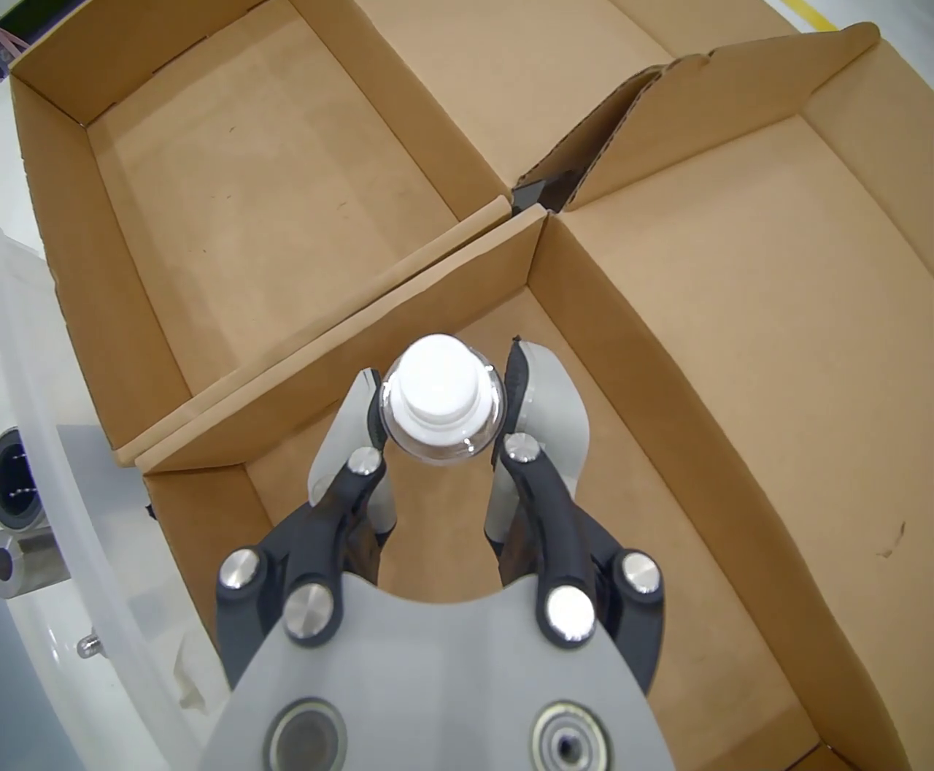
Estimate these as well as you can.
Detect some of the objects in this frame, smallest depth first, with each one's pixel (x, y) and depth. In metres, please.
- brown cardboard box: [734, 289], 0.144 m
- brown cardboard box: [217, 187], 0.238 m

